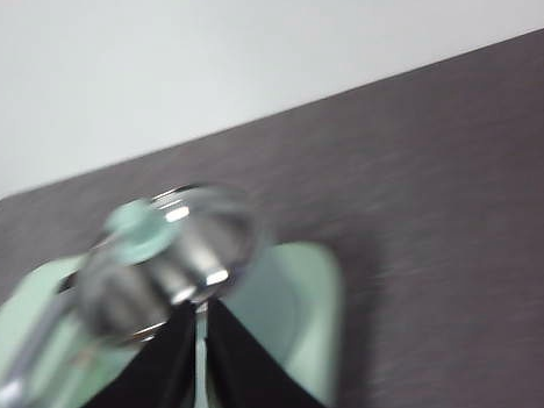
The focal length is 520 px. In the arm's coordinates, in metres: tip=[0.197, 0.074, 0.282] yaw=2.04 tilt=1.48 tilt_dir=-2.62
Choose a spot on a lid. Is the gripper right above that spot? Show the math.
Lid: at (166, 260)
Where the gripper would land: below the image
Error right in the image ≈ -0.089 m
Error up in the image ≈ 0.221 m
Image right, in the arm's axes = (cos(yaw), sin(yaw)) = (cos(2.04), sin(2.04)) = (-0.452, 0.892)
Image up, in the arm's axes = (-sin(yaw), cos(yaw)) = (-0.892, -0.452)
Move = error right × image right + error up × image up = -0.089 × (-0.452, 0.892) + 0.221 × (-0.892, -0.452) = (-0.157, -0.179) m
Goal = tip + move = (0.197, 0.074) + (-0.157, -0.179) = (0.040, -0.105) m
Length of the move = √((-0.157)² + (-0.179)²) = 0.238 m
Lined up (within 0.02 m)? 0.238 ≥ 0.02, so no
